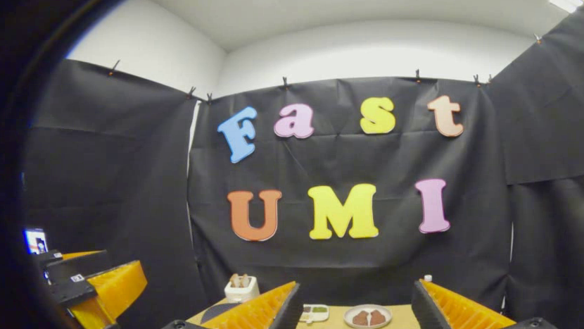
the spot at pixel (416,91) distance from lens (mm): 1176
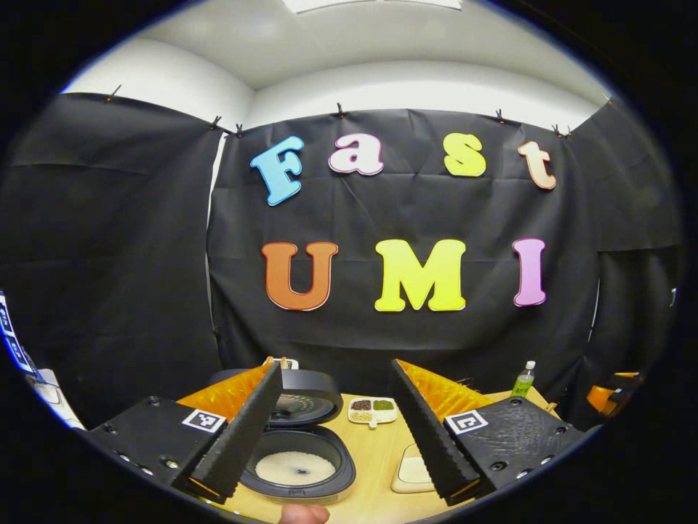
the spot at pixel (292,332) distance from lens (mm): 850
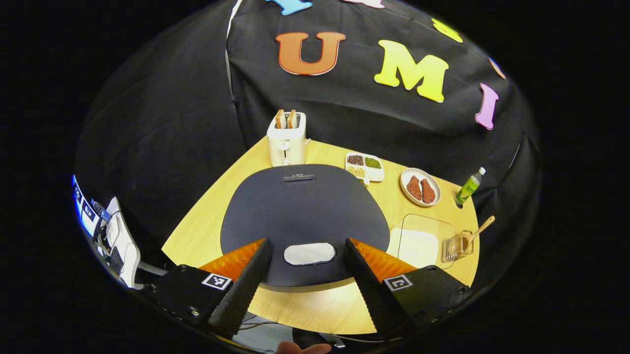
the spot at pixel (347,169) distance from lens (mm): 523
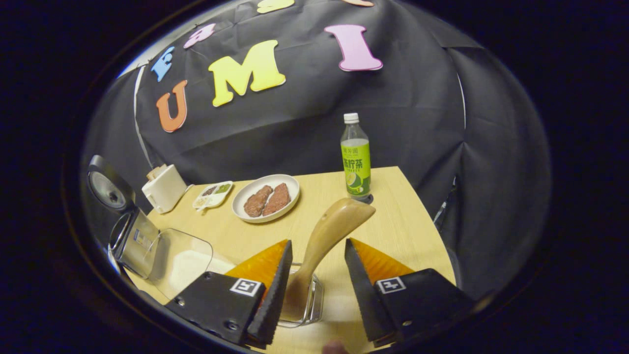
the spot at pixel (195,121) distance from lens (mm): 558
